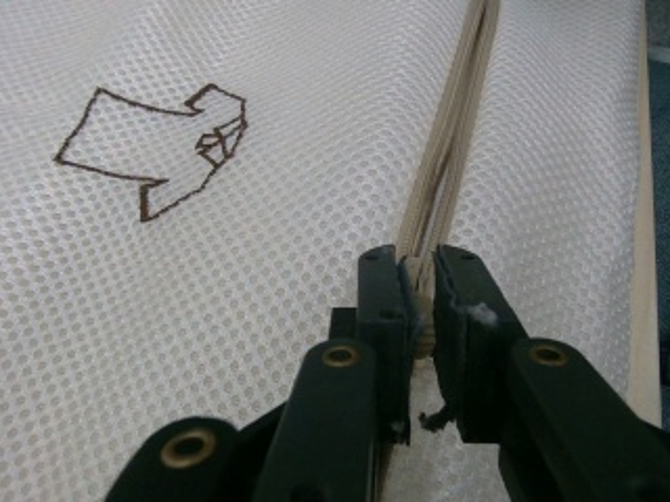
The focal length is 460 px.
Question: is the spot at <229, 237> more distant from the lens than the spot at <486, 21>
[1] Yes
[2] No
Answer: [2] No

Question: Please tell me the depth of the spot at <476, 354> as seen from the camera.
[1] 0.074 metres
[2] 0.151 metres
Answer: [1] 0.074 metres

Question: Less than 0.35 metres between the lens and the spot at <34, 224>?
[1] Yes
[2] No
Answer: [1] Yes

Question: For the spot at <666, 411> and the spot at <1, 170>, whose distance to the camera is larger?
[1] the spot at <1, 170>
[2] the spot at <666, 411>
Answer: [2] the spot at <666, 411>

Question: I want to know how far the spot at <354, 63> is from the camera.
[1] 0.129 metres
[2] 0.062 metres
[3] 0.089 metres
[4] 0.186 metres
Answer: [4] 0.186 metres

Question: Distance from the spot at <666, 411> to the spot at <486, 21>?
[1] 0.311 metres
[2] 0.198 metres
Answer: [2] 0.198 metres

